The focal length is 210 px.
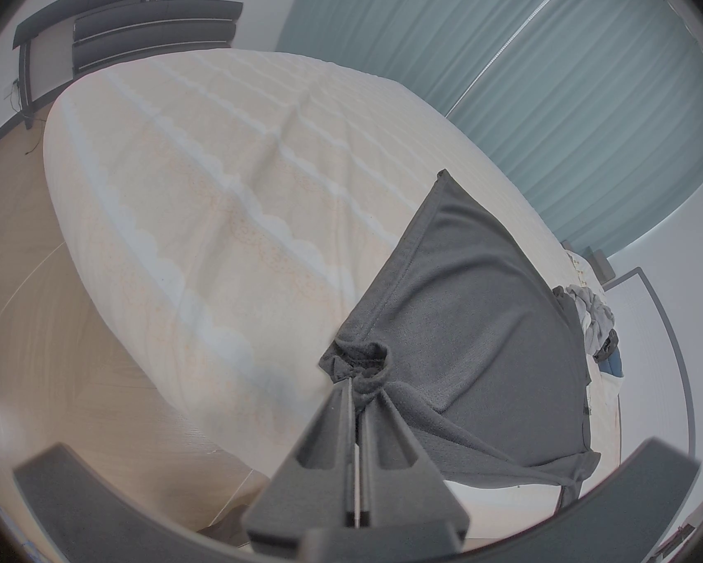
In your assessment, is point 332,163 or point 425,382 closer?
point 425,382

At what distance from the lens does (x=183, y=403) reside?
0.087m

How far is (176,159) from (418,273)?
219 millimetres

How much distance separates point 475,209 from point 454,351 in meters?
0.235

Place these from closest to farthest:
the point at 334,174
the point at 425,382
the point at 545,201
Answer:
1. the point at 425,382
2. the point at 334,174
3. the point at 545,201

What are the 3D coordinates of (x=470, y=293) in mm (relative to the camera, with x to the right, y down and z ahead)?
(124, 13, 204)

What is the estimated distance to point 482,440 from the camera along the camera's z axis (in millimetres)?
129

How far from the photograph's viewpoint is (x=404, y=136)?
1.175 feet

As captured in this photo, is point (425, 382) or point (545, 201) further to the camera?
point (545, 201)

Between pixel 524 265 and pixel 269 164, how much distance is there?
40.7 cm

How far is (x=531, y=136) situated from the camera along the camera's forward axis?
3.194ft

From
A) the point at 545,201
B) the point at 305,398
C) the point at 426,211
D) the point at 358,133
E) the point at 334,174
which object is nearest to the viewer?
the point at 305,398

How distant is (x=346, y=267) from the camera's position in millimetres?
153

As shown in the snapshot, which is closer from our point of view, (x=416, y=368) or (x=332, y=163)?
(x=416, y=368)

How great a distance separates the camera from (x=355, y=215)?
0.606 ft

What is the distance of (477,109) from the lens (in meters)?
1.051

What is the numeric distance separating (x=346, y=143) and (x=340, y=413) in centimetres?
27.8

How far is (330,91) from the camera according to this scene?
1.072 ft

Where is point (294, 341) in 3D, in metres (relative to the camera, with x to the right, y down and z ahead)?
(-0.032, 0.033, 0.114)

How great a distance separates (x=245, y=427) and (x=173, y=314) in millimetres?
69

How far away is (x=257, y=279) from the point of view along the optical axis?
11.9 centimetres

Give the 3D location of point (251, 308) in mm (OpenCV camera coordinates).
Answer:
(-55, 15, 111)

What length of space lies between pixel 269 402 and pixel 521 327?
0.286 meters
